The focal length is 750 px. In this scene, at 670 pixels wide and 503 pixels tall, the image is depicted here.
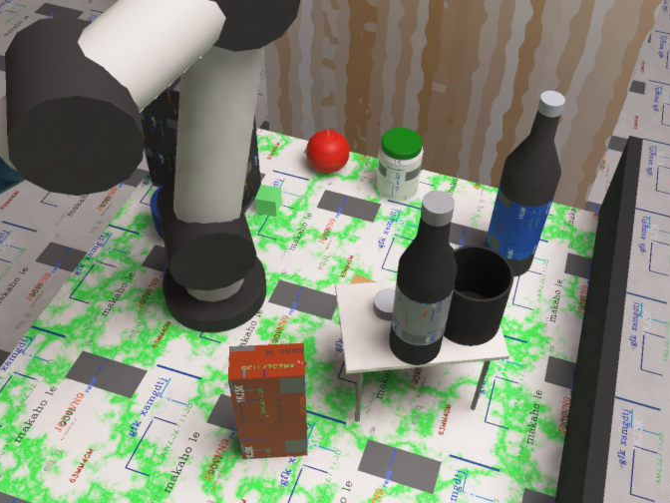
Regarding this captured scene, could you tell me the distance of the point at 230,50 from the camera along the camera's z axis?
2.362 feet

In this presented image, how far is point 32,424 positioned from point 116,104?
0.50 m

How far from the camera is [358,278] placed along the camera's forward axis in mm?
1055

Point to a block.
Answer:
(268, 201)

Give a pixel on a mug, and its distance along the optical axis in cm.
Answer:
(478,282), 88.4 cm

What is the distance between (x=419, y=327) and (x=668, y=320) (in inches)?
52.17

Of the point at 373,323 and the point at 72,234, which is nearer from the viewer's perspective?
the point at 373,323

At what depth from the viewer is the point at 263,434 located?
0.87 m

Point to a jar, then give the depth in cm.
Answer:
(399, 164), 113.5 cm

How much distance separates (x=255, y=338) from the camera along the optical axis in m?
1.03

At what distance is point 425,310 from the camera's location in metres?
0.76

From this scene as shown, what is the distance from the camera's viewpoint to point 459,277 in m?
0.88

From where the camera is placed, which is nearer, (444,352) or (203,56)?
(203,56)

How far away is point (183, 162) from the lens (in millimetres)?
858

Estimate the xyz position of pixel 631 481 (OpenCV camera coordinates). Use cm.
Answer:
(64.2, 49.8, 158.2)

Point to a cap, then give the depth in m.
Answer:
[384,303], 0.871 m

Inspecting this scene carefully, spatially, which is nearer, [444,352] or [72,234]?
[444,352]

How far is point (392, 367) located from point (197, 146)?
1.070 feet

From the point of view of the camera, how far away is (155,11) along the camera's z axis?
66.0cm

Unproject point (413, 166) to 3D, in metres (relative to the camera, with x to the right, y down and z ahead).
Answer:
(0.120, -0.131, 1.143)

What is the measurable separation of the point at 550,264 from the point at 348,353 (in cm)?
42.5
